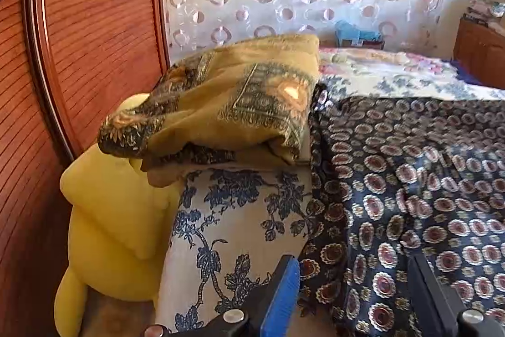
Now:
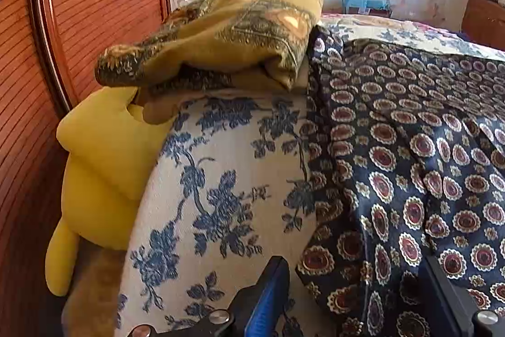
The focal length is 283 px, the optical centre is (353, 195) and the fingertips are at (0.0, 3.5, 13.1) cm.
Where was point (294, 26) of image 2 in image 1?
[294, 98]
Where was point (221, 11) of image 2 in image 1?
[220, 78]
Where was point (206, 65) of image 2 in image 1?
[211, 144]
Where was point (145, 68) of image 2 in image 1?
[149, 144]
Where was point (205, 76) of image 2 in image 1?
[209, 152]
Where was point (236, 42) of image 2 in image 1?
[239, 121]
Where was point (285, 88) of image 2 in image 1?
[289, 164]
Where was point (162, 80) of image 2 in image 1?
[167, 154]
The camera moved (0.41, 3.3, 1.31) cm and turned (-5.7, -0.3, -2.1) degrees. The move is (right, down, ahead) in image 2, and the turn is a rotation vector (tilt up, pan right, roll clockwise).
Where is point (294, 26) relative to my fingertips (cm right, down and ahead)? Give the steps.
Same point in image 1: (294, 98)
Lens distortion: too large to triangulate
Depth ≈ 18.5 cm
Right of the camera ≈ -4.5 cm
Down from the camera ≈ -12.9 cm
Offset = (right, down, depth) - fingertips = (-4.5, -12.9, 18.5) - (0.0, 3.5, 13.1) = (-4.5, -16.4, 5.4) cm
If I closed now, would that point be between the fingertips? no
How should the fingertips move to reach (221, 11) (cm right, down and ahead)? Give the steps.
Same point in image 1: (220, 78)
Lens distortion: too large to triangulate
Depth ≈ 17.9 cm
Right of the camera ≈ -11.0 cm
Down from the camera ≈ -15.3 cm
Offset = (right, down, depth) - fingertips = (-11.0, -15.3, 17.9) - (0.0, 3.5, 13.1) = (-11.0, -18.8, 4.8) cm
If I closed now, would that point be between the fingertips? no
